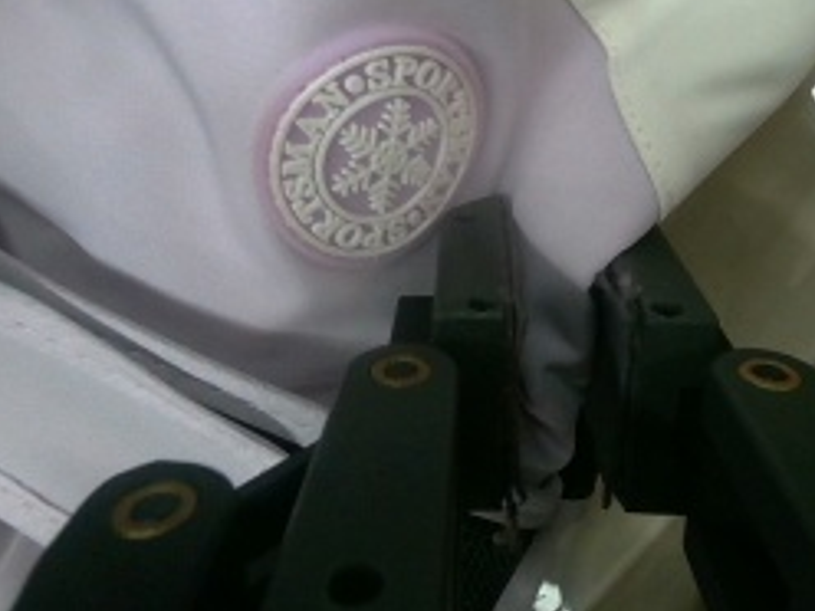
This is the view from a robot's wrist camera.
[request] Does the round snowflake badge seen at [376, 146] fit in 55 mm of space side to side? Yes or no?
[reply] yes
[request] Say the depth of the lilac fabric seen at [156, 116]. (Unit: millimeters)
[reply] approx. 81 mm
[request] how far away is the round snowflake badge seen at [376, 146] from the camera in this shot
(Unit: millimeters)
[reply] approx. 84 mm
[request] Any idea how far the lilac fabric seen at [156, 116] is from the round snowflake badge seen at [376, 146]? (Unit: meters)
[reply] approx. 0.025 m
